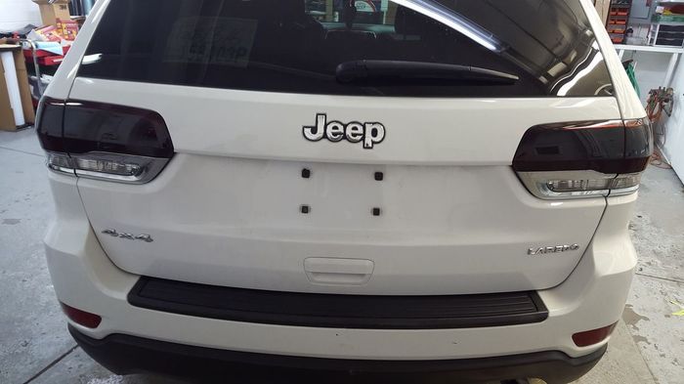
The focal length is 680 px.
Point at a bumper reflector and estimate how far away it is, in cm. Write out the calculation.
Pixel: (592, 336)
Edges: (575, 342), (617, 323)
Apparent size = sqrt((617 - 575)**2 + (342 - 323)**2) = 46 px
Real size ~ 13.0 cm
Depth = focal length * real size / apparent size = 680 * 13.0 / 46 = 192.2 cm
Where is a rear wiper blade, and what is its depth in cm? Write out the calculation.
Pixel: (417, 73)
Edges: (337, 69), (519, 77)
Apparent size = sqrt((519 - 337)**2 + (77 - 69)**2) = 182 px
Real size ~ 46.0 cm
Depth = focal length * real size / apparent size = 680 * 46.0 / 182 = 171.9 cm
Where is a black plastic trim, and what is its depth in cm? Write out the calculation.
Pixel: (336, 306)
Edges: (128, 300), (547, 315)
Apparent size = sqrt((547 - 128)**2 + (315 - 300)**2) = 419 px
Real size ~ 112.8 cm
Depth = focal length * real size / apparent size = 680 * 112.8 / 419 = 183.1 cm
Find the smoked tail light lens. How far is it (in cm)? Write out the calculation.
Pixel: (583, 158)
Edges: (513, 167), (652, 150)
Apparent size = sqrt((652 - 513)**2 + (167 - 150)**2) = 140 px
Real size ~ 36.1 cm
Depth = focal length * real size / apparent size = 680 * 36.1 / 140 = 175.3 cm
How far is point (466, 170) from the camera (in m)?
1.73
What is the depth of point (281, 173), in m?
1.74
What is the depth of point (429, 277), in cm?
181.7
